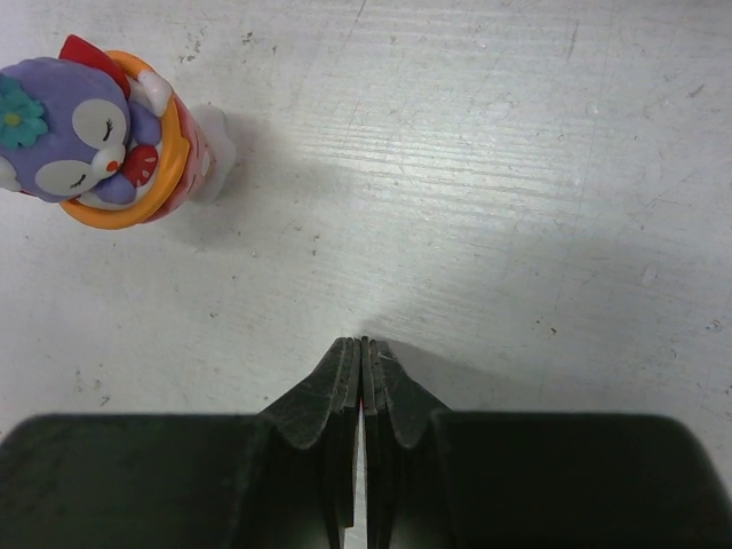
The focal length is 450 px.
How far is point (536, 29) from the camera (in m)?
0.13
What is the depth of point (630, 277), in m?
0.13
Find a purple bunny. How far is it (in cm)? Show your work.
Position in the image: (95, 125)
Endpoints: (76, 197), (82, 66)
Span in the image = √((82 − 76)² + (197 − 66)²) = 131 px
Physical span ≈ 3.2 cm
Distance = focal length × physical span / span in the image = 450 × 3.2 / 131 = 11.0 cm
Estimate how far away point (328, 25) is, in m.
0.15
